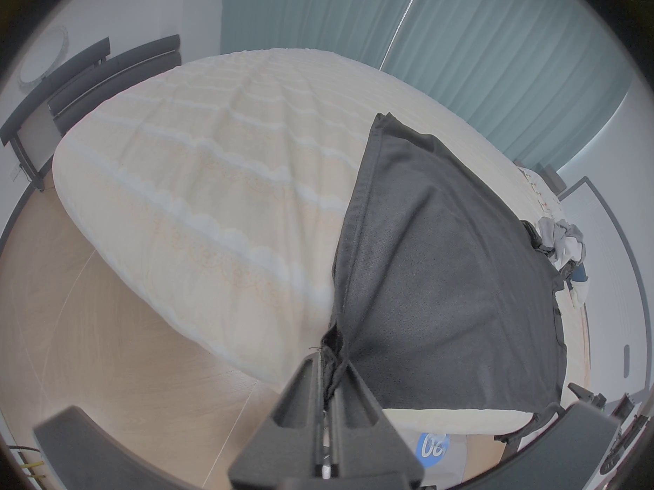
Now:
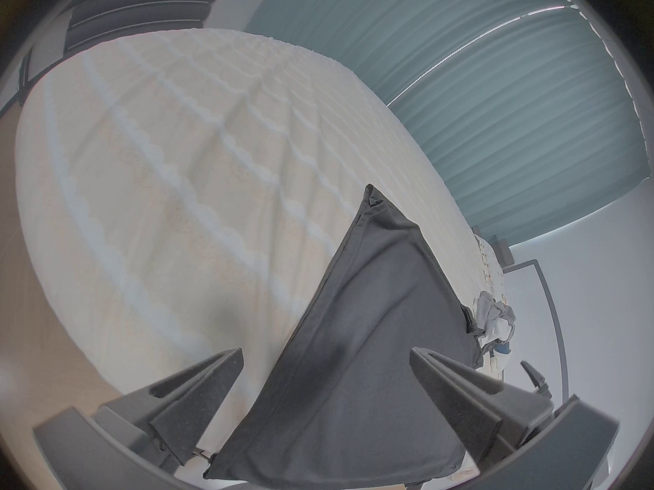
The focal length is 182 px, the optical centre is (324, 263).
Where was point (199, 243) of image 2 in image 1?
[230, 168]
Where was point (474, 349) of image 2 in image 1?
[549, 267]
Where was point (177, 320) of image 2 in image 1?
[215, 216]
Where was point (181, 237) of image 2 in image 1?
[215, 167]
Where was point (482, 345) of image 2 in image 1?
[557, 268]
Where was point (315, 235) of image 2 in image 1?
[330, 152]
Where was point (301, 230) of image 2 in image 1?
[316, 149]
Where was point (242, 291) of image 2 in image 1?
[270, 190]
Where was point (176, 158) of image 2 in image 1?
[202, 130]
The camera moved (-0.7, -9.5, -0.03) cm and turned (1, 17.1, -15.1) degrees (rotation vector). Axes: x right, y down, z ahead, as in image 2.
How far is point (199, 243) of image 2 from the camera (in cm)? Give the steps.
Same point in image 1: (230, 168)
Lens distortion: too large to triangulate
Depth ≈ 11.8 cm
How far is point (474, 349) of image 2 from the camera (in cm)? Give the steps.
Same point in image 1: (549, 267)
Lens distortion: too large to triangulate
Depth ≈ 41.7 cm
